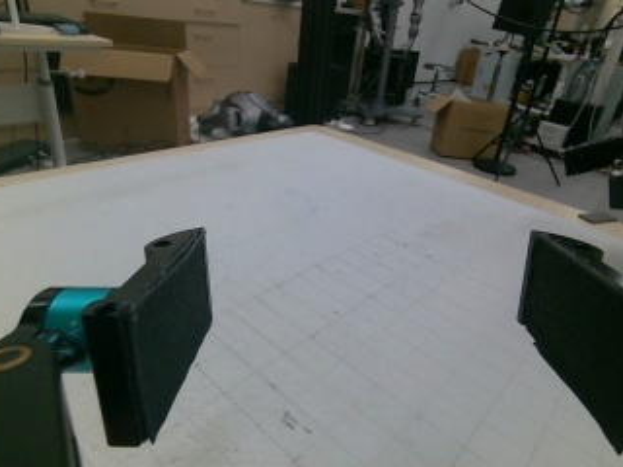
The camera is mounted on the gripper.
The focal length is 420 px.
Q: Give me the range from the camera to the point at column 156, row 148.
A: approximately 2268 mm
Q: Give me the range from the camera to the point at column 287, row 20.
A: approximately 2972 mm
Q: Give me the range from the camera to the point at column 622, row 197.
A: approximately 282 mm
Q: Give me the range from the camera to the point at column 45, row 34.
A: approximately 1361 mm
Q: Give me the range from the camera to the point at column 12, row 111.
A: approximately 1674 mm
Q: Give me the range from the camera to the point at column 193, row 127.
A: approximately 2541 mm
